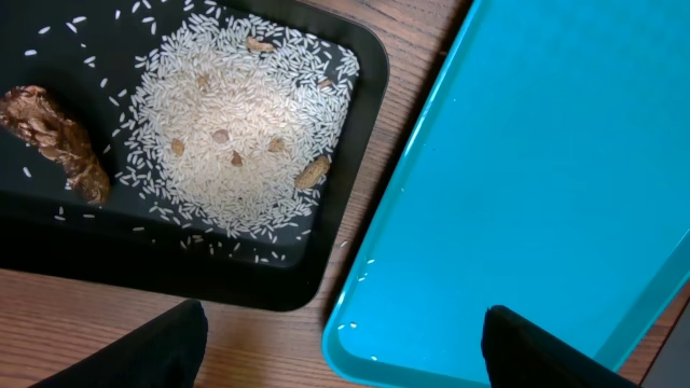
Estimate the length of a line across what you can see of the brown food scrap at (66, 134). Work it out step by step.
Physical size ~ 2.6 cm
Edges: (46, 157), (78, 122)
Size in pixels = sqrt((78 - 46)**2 + (157 - 122)**2) = 47 px
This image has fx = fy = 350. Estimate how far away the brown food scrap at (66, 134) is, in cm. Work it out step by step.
Distance = focal length * physical size / size in pixels = 350 * 2.6 / 47 = 19.4 cm
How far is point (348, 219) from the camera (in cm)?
26.6
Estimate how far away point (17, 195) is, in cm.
22.4
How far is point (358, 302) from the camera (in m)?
0.290
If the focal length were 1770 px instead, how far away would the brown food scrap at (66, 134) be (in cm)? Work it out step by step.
Distance = focal length * physical size / size in pixels = 1770 * 2.6 / 47 = 97.9 cm
